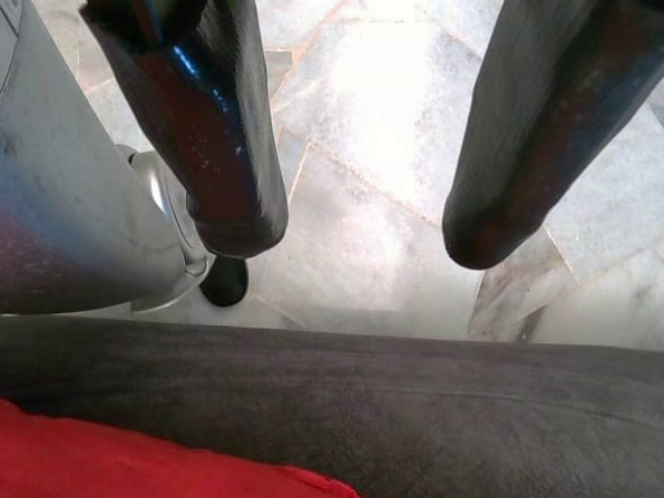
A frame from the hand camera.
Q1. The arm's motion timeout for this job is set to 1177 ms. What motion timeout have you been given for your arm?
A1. 1177 ms

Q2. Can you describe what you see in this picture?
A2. Two dark gripper fingers hang over a pale, stone-patterned floor, with a dark grey padded edge and something red below and a grey rounded object on the left.

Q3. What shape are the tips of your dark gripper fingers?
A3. Blunt and rounded

Q4. The marble floor at 392,125 closer than pixel 647,65? Reply YES or NO.
A4. NO

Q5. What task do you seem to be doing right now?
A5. No clear task is visible; the gripper is open and empty, pointing down at the floor.

